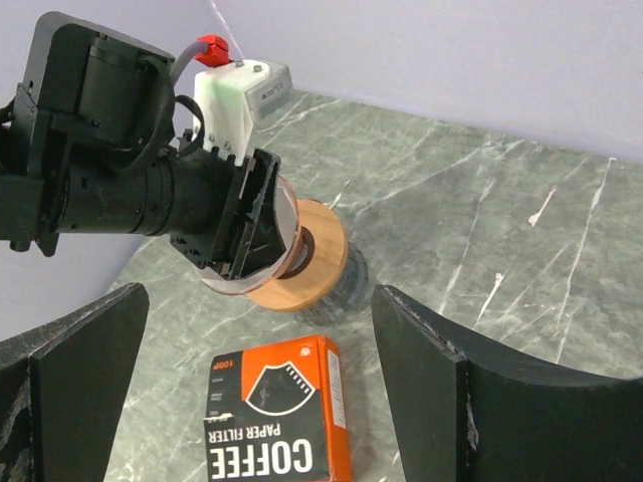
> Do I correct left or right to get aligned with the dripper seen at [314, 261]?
right
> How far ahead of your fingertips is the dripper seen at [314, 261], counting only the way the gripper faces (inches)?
6.8
